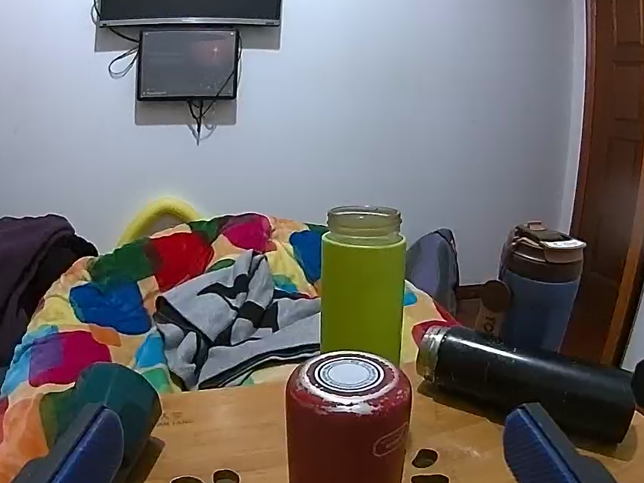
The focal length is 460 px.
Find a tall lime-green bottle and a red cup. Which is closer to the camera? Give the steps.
Tall lime-green bottle: pixel (361, 244), depth ≈ 31.6 cm
Red cup: pixel (345, 400), depth ≈ 19.5 cm
Compare the depths: 19.5 < 31.6
Closer to the camera: red cup
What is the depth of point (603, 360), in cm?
154.4
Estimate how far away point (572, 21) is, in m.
2.147
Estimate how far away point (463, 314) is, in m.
2.372
